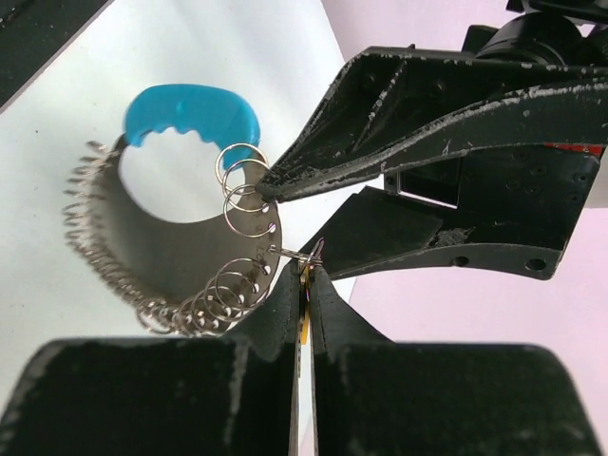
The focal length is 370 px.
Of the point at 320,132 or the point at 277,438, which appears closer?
the point at 277,438

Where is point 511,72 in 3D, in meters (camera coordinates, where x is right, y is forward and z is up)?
(0.070, 0.127, 0.055)

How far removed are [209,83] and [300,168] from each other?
0.38 meters

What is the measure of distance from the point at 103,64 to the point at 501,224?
0.37 m

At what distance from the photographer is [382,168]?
138mm

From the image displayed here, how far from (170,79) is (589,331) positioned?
2.513ft

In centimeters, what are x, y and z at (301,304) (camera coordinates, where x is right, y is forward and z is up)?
(-0.2, 10.7, -2.1)

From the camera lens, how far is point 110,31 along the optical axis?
0.35 metres

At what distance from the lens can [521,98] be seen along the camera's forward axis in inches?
4.98

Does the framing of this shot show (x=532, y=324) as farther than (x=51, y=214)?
Yes

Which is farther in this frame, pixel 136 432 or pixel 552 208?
pixel 552 208

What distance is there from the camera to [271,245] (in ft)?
0.51

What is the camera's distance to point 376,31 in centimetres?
71.3

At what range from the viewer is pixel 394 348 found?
34 mm

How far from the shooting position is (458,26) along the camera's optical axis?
65.6 cm

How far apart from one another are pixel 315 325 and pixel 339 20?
0.77 meters

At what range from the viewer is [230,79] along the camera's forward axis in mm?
487
